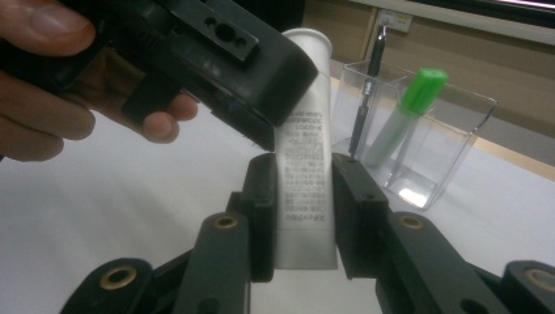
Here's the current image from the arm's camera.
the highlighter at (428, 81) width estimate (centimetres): 2.0
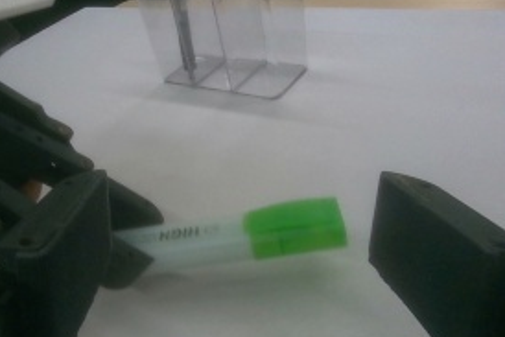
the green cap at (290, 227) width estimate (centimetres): 2.2
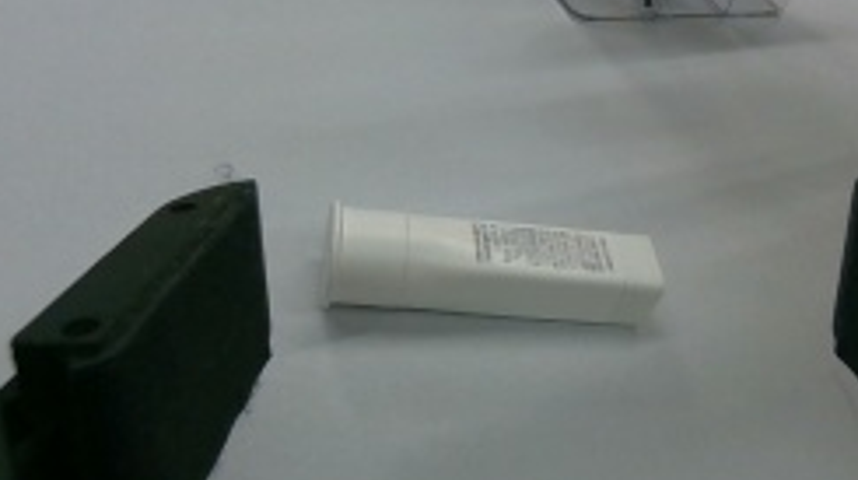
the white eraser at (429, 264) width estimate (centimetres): 2.3
